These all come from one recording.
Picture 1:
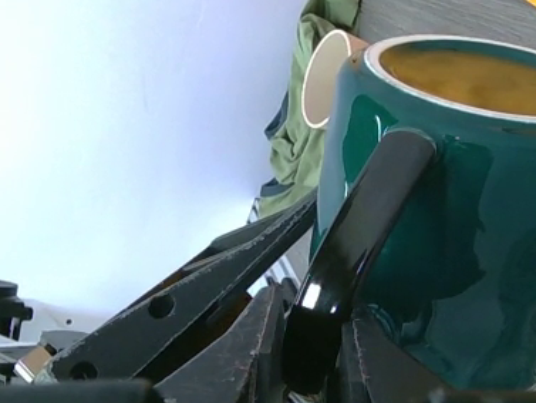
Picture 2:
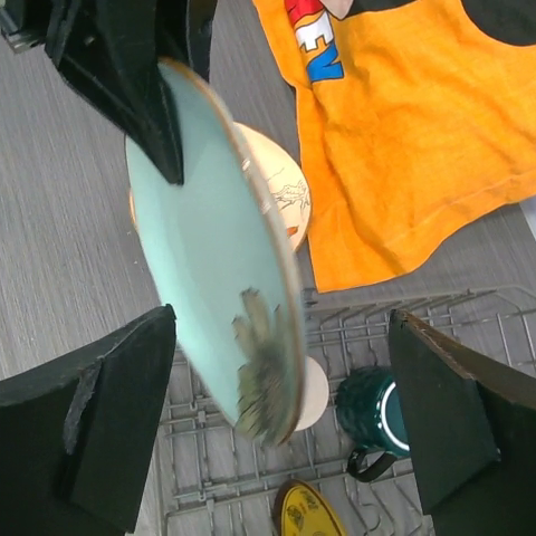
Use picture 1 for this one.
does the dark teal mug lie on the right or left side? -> Right
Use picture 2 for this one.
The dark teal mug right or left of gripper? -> Right
